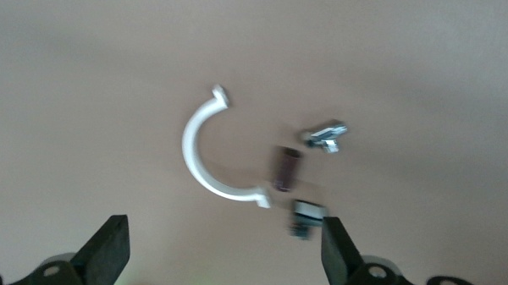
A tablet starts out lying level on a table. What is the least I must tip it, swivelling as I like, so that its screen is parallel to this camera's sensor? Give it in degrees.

24 degrees

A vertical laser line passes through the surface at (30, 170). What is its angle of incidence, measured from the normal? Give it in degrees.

0 degrees

